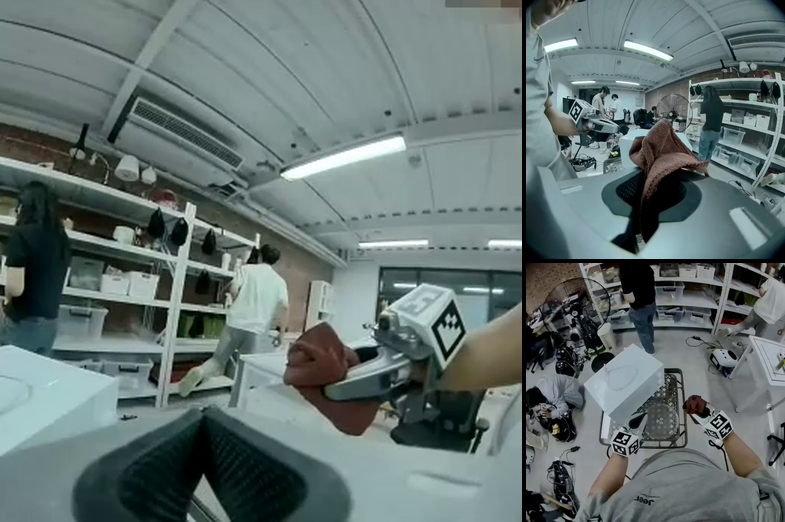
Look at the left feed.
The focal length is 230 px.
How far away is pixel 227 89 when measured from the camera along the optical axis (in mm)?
1794

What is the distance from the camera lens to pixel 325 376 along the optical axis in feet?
0.74

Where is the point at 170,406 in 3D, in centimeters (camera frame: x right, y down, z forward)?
(-78.6, 135.2, 172.6)

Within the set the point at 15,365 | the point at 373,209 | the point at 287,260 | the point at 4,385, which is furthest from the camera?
the point at 287,260

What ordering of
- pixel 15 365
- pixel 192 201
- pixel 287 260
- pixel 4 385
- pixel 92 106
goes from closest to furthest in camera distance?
pixel 4 385 < pixel 15 365 < pixel 92 106 < pixel 192 201 < pixel 287 260

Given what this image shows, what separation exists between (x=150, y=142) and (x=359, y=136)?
204.5 cm

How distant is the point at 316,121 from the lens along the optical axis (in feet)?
6.94

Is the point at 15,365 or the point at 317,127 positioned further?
the point at 317,127

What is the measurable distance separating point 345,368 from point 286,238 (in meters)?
4.28

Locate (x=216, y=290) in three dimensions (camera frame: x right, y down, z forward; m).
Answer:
(-0.589, 0.390, 3.011)

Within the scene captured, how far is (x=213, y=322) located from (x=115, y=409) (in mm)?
2280

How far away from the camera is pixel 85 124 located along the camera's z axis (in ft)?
4.52

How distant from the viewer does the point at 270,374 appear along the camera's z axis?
114.6 cm

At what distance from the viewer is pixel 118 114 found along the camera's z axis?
1702mm

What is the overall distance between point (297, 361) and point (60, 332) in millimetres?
1784

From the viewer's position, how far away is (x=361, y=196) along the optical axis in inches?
133.05

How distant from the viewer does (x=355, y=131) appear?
217.4cm

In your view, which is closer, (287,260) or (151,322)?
(151,322)

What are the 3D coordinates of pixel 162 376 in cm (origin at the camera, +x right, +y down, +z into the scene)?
(-84.9, 102.4, 171.9)

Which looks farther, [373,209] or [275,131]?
[373,209]

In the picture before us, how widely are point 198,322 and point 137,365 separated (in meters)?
0.69

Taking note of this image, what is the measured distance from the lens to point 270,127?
2241 mm

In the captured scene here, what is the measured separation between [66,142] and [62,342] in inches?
79.43
